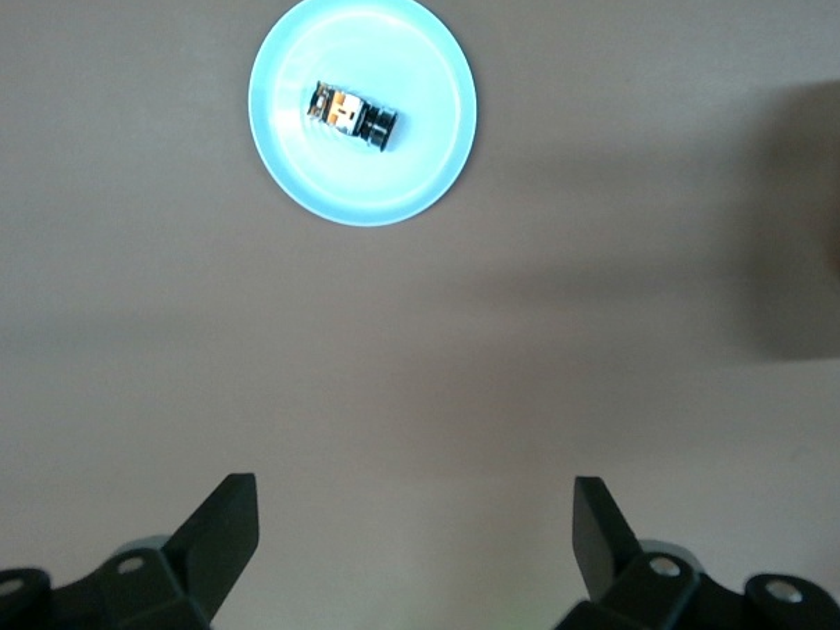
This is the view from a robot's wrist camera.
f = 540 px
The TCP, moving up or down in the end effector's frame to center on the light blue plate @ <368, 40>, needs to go 247 millimetres up.
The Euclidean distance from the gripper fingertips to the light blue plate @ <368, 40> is 381 millimetres.
